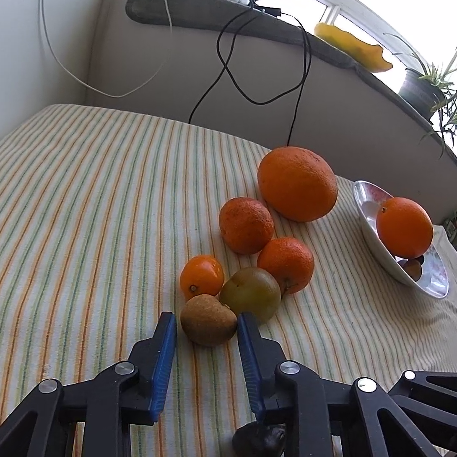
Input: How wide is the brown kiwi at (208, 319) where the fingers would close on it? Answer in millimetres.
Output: 26 millimetres
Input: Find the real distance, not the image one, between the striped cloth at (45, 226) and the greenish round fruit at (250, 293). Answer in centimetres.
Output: 12.9 centimetres
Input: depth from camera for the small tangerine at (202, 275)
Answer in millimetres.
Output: 131 millimetres
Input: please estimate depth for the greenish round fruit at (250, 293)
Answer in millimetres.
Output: 130 millimetres
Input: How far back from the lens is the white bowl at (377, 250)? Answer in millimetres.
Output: 206 millimetres
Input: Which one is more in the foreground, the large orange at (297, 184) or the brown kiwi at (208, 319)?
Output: the brown kiwi
